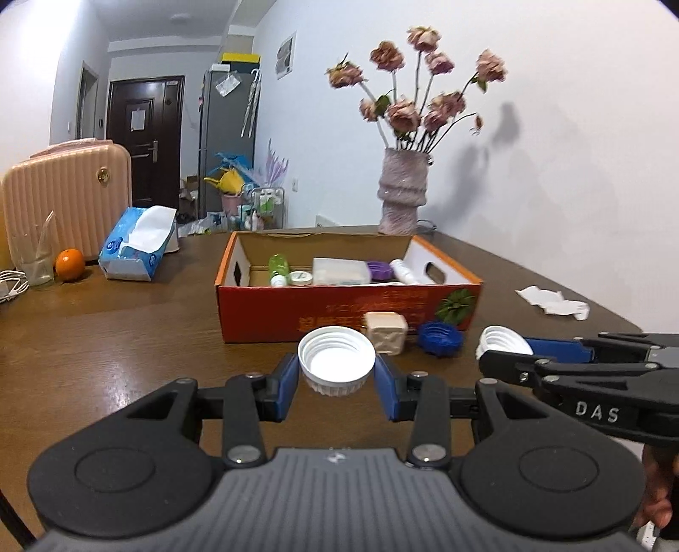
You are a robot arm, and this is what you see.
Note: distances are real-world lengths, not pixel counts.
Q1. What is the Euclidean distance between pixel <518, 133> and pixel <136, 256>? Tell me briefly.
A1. The Euclidean distance from pixel <518, 133> to pixel <136, 256> measures 890mm.

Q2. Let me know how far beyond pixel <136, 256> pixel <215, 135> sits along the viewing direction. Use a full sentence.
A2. Seen from the camera, pixel <215, 135> lies further off than pixel <136, 256> by about 2242mm.

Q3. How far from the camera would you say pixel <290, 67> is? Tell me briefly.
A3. Pixel <290, 67> appears at a camera distance of 1914mm.

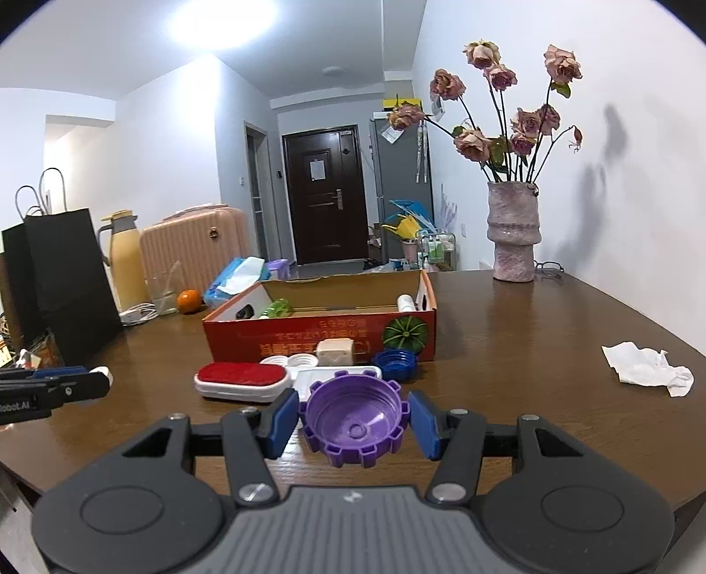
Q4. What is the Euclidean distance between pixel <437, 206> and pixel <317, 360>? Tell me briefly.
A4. The Euclidean distance from pixel <437, 206> to pixel <317, 360> measures 2712mm.

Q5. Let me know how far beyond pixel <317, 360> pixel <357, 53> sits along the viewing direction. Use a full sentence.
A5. Seen from the camera, pixel <357, 53> lies further off than pixel <317, 360> by about 2337mm.

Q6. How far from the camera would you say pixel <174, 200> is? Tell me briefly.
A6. Pixel <174, 200> appears at a camera distance of 2696mm.

